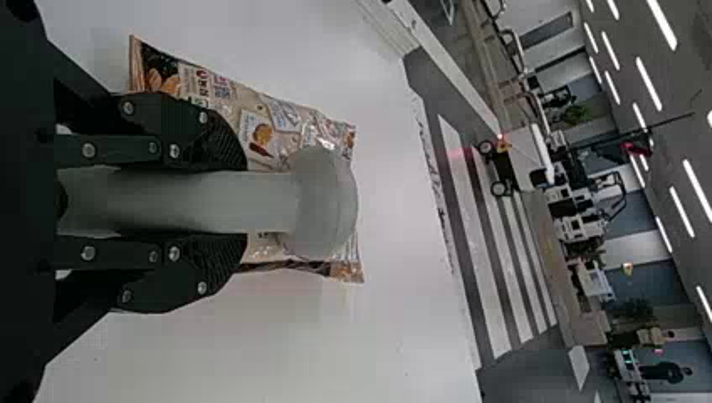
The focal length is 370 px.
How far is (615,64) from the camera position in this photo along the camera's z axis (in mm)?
9727

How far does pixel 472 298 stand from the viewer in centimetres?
286.7

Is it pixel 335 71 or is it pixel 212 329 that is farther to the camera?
pixel 335 71

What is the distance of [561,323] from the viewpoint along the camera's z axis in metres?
5.722

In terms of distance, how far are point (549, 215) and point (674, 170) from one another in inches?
117.52

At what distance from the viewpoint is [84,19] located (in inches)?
10.18

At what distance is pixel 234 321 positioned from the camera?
0.273 metres

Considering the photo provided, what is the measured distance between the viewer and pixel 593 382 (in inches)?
271.46

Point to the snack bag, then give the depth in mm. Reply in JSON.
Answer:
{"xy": [269, 125], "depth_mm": 274}

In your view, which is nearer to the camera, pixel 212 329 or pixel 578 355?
pixel 212 329

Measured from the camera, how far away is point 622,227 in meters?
12.665

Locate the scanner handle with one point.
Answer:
(202, 202)

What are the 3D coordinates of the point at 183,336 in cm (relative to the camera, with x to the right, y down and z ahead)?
(-11.8, 9.1, 24.1)

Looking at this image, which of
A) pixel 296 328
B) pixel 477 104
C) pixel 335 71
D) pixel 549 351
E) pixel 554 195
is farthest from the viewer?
pixel 554 195

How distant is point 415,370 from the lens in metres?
0.453

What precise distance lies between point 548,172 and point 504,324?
1894mm

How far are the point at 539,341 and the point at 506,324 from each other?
1291 mm

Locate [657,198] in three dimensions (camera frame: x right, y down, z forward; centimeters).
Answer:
(866.7, -2.9, 1059.4)

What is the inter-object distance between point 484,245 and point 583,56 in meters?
14.160
